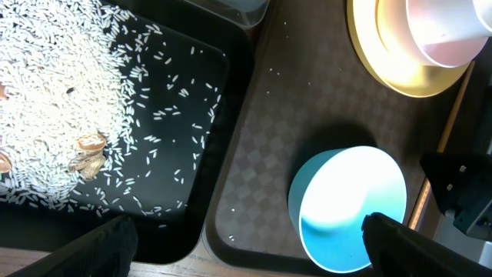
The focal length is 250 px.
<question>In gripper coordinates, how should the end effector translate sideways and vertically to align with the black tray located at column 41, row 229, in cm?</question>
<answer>15.3 centimeters to the left; 7.0 centimeters down.</answer>
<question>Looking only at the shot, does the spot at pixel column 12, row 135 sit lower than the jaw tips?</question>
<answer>No.</answer>
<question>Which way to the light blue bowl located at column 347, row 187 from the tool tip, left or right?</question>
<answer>Right.</answer>
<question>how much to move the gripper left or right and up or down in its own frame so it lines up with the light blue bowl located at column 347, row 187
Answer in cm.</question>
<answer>11.0 centimeters to the right; 9.5 centimeters down.</answer>
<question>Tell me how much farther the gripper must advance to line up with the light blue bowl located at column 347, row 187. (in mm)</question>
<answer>About 151 millimeters.</answer>
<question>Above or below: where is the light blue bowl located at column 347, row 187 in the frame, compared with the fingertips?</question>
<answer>Above.</answer>
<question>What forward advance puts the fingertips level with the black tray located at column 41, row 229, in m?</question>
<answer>About 0.065 meters.</answer>
